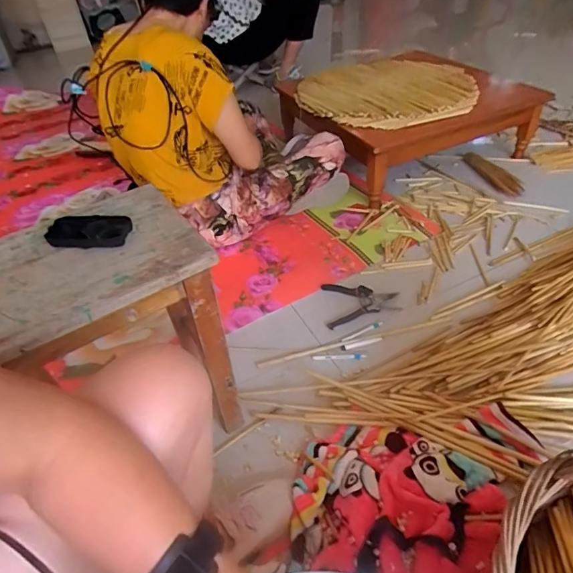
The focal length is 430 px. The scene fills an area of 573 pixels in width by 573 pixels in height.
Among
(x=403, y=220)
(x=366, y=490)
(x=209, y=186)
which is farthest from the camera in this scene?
(x=403, y=220)

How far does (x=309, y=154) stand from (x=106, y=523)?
1.03m

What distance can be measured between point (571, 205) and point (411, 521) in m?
1.11

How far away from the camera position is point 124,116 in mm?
1056

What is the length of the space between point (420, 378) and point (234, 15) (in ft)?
6.45

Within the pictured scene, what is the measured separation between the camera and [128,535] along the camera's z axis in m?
0.29

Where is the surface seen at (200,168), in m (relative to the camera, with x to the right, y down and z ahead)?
(-0.233, -0.320, 1.152)

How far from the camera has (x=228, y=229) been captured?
1.25 meters

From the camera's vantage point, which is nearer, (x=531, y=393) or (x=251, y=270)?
(x=531, y=393)

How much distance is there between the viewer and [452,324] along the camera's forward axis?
3.319 ft

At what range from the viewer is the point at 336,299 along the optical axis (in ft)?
3.63

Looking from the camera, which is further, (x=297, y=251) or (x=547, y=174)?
(x=547, y=174)

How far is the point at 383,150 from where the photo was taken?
1255 millimetres

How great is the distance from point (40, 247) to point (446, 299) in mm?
891

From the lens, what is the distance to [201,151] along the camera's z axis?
1.12m

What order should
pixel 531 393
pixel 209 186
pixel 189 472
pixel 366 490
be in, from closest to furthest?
pixel 189 472 < pixel 366 490 < pixel 531 393 < pixel 209 186

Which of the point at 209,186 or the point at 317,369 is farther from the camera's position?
the point at 209,186

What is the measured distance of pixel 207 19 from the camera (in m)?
1.10

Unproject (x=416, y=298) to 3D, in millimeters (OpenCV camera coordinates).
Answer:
(331, 31, 1087)

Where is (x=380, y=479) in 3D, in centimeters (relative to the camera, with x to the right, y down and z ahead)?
(15.8, 32.6, 72.3)

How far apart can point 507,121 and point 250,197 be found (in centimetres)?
88.8

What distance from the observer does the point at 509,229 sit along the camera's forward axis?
125.6cm

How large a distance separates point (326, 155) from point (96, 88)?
0.61 m
